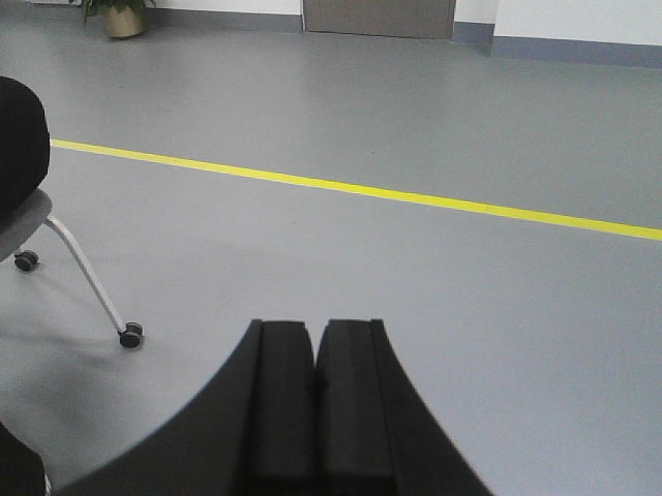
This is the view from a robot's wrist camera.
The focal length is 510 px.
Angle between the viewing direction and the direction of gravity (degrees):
51
